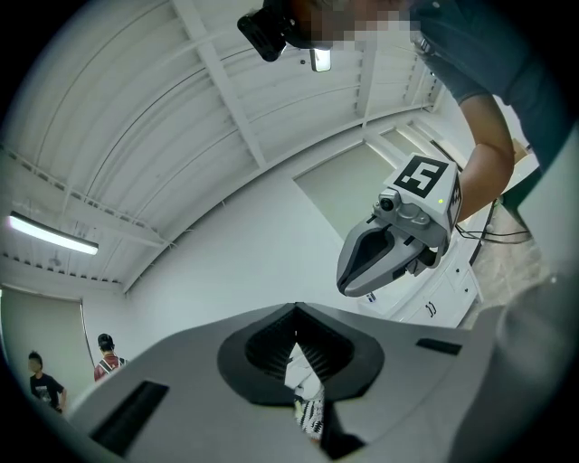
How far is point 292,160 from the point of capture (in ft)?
6.027

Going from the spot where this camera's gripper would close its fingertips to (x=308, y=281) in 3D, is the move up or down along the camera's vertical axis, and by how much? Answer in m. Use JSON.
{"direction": "down", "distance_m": 0.427}

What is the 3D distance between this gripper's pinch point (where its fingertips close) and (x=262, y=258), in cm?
139.0

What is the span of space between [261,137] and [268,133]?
95 mm

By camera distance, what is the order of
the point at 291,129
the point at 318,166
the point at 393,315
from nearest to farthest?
the point at 393,315
the point at 291,129
the point at 318,166

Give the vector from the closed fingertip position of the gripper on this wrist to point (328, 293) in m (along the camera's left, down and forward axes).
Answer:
(-0.367, 0.527, 1.105)

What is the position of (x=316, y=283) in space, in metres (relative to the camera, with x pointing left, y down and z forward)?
(-0.259, 0.494, 1.269)

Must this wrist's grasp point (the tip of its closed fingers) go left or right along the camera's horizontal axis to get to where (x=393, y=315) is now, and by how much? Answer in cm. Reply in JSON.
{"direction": "right", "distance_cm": 99.2}

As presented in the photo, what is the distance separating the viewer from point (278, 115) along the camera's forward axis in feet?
4.253

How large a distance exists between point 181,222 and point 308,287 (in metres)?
1.870

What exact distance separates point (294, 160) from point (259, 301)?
1878 mm

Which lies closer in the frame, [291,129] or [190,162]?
[190,162]

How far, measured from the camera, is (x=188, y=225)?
5.416ft

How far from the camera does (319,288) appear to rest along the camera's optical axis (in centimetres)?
124.8

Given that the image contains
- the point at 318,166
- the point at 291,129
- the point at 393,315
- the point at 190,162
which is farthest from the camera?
the point at 318,166

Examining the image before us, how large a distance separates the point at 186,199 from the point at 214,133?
3.041 ft

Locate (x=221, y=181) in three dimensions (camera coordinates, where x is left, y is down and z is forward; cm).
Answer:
(91.3, -69.1, 164.8)

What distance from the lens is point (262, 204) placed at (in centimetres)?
166.3

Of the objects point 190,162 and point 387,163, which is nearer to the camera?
point 190,162

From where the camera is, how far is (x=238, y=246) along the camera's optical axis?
1.544m

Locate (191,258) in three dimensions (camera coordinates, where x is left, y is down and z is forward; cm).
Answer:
(134.1, 34.6, 161.4)

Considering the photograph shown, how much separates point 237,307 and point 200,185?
1.553 meters

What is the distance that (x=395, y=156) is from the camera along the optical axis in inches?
62.62

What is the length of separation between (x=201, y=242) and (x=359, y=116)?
9.980 ft

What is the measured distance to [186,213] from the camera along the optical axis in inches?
64.59

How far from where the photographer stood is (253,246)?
1512mm

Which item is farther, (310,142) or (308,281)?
(310,142)
